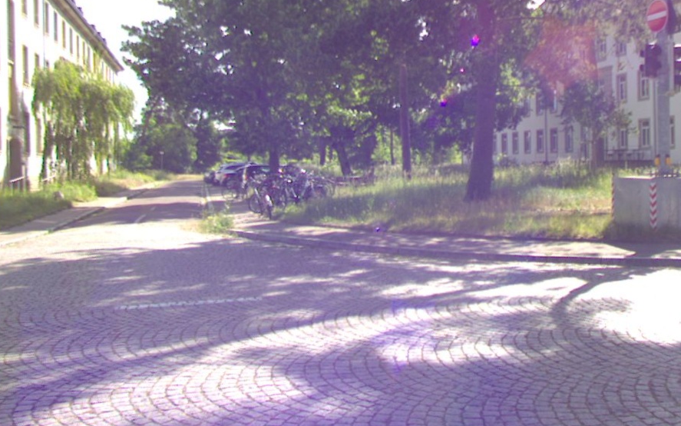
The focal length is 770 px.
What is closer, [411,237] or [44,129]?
[411,237]

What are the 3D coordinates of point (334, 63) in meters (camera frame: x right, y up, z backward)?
(-0.10, 2.94, -15.39)

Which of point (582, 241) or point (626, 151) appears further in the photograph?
point (626, 151)

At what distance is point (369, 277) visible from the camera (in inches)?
398

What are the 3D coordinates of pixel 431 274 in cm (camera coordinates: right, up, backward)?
(123, -80, -1033)

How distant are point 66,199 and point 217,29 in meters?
10.7

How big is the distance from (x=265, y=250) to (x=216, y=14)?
17.1 m

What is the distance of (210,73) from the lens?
3411 centimetres

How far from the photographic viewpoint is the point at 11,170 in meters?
39.1

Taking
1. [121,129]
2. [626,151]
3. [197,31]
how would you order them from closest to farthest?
[197,31] → [121,129] → [626,151]

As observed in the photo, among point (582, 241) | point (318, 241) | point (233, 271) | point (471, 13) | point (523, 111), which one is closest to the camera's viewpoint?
point (233, 271)

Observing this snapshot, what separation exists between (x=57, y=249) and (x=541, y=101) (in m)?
49.1

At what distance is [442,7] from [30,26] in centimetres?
3232

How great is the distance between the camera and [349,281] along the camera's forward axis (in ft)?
32.2

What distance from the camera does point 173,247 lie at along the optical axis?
50.1ft

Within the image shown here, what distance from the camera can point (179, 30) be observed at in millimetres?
32061

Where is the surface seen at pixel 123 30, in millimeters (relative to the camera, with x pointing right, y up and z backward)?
(-8539, 7036, -30640)

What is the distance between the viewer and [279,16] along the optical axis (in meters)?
29.2

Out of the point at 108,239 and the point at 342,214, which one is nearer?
the point at 108,239

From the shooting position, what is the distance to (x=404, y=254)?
13185 mm

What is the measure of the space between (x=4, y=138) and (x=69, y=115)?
13.9 feet

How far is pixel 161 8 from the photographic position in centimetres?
3491

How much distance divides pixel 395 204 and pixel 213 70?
1402 centimetres
